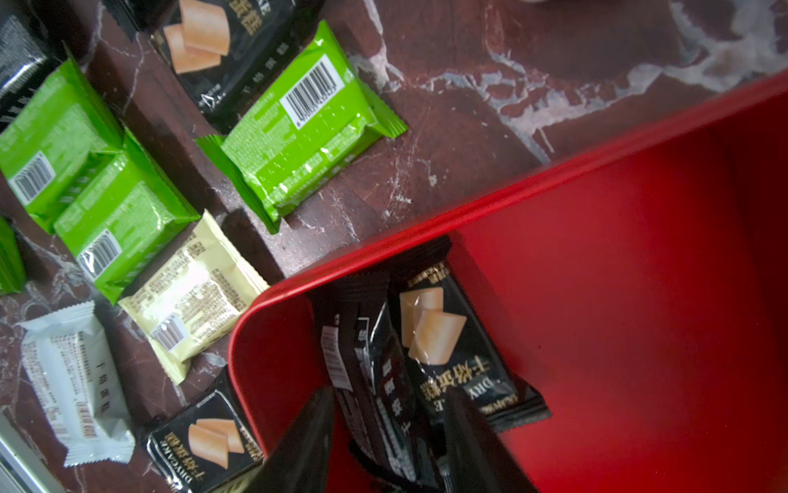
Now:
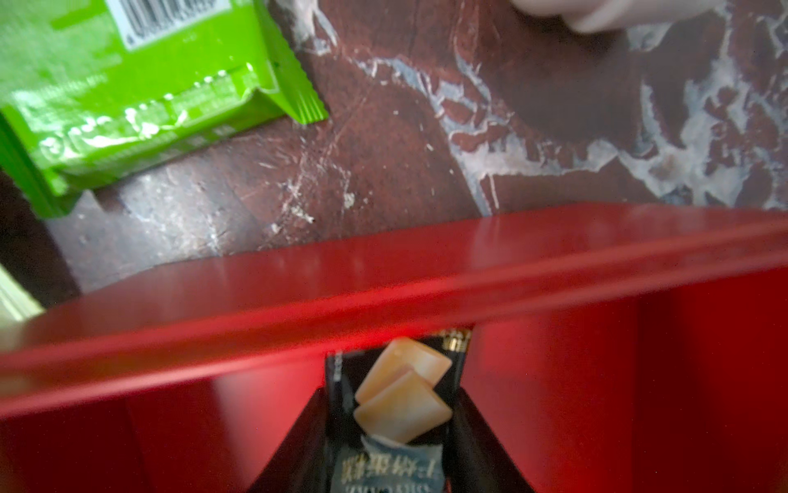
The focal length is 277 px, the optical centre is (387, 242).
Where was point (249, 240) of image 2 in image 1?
[373, 226]
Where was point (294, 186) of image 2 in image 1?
[395, 181]
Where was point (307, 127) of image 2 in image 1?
[396, 140]
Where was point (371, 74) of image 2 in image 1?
[430, 90]
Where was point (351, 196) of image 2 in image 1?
[434, 177]
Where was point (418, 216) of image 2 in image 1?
[487, 177]
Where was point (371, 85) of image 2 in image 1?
[432, 97]
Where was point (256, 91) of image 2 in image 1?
[366, 127]
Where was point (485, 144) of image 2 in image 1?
[529, 106]
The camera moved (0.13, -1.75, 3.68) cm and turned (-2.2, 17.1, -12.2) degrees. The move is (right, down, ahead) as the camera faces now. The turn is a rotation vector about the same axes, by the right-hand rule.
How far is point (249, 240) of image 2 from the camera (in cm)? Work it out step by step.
Same point in image 1: (373, 226)
Lens distortion: small
Corrected for the turn = (373, 226) rotated by (2.2, -17.1, 12.2) degrees = (292, 202)
Disparity in x = 292 − 249 = 43 px
Pixels from centre = 292 − 387 = -95 px
Depth = (focal length × move right − pixels from centre × move ahead) / disparity = (277 × 0.13 − (-95) × 3.68) / 43 = (36.01 − (-349.6)) / 43 = 385.61 / 43 = 9.0 cm
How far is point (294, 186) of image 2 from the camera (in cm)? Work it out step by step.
Same point in image 1: (395, 181)
Lens distortion: small
Corrected for the turn = (395, 181) rotated by (2.2, -17.1, 12.2) degrees = (326, 162)
Disparity in x = 326 − 294 = 32 px
Pixels from centre = 326 − 387 = -61 px
Depth = (focal length × move right − pixels from centre × move ahead) / disparity = (277 × 0.13 − (-61) × 3.68) / 32 = (36.01 − (-224.48)) / 32 = 260.49 / 32 = 8.1 cm
